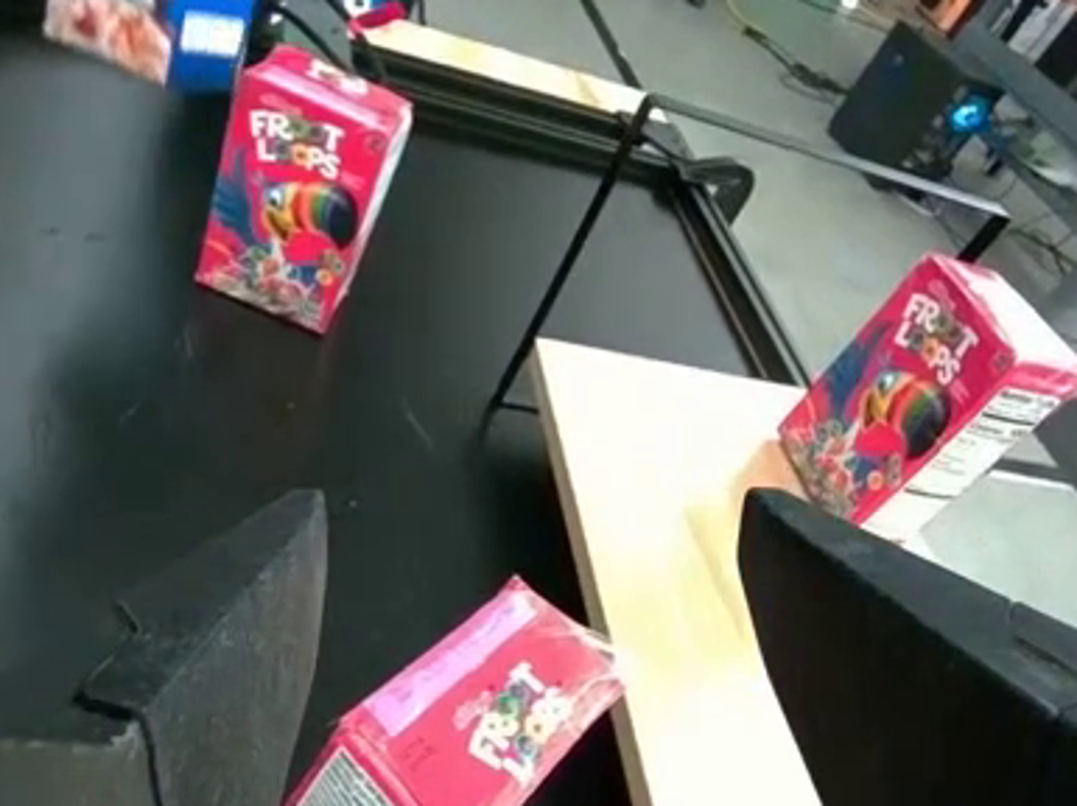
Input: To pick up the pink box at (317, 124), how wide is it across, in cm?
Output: about 7.7cm
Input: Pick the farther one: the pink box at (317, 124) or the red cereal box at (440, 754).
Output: the pink box
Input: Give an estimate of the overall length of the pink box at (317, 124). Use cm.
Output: about 12.3cm
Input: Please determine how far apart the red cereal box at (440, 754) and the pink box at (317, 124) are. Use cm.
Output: about 29.2cm
